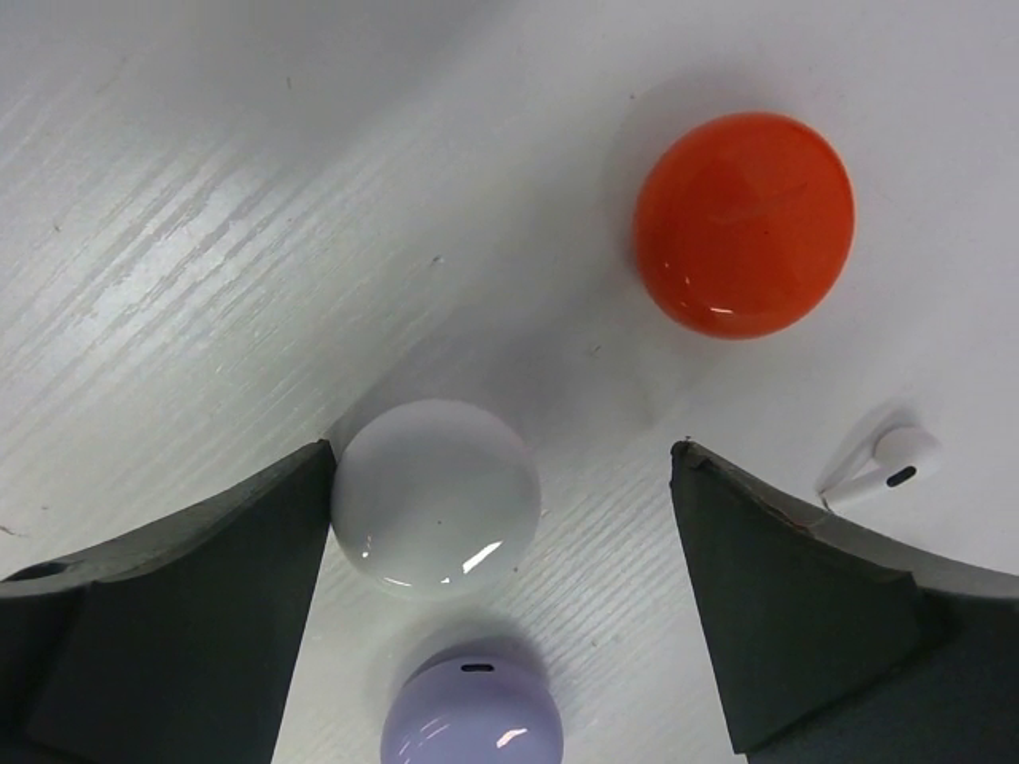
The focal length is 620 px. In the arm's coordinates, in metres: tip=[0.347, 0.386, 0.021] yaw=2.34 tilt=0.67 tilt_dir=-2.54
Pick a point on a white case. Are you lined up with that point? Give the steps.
White case: at (435, 497)
Spot straight below the gripper: (501, 454)
Offset right in the image ≈ -0.016 m
Offset up in the image ≈ -0.008 m
Image right, in the arm's axes = (cos(yaw), sin(yaw)) = (cos(2.34), sin(2.34)) = (-0.696, 0.718)
Image up, in the arm's axes = (-sin(yaw), cos(yaw)) = (-0.718, -0.696)
Move = offset right × image right + offset up × image up = -0.016 × (-0.696, 0.718) + (-0.008) × (-0.718, -0.696) = (0.017, -0.006) m
New position = tip + move = (0.347, 0.386) + (0.017, -0.006) = (0.364, 0.380) m
Distance to move = √(0.017² + (-0.006)²) = 0.018 m
Lined up (within 0.02 m)? 0.018 < 0.02, so yes
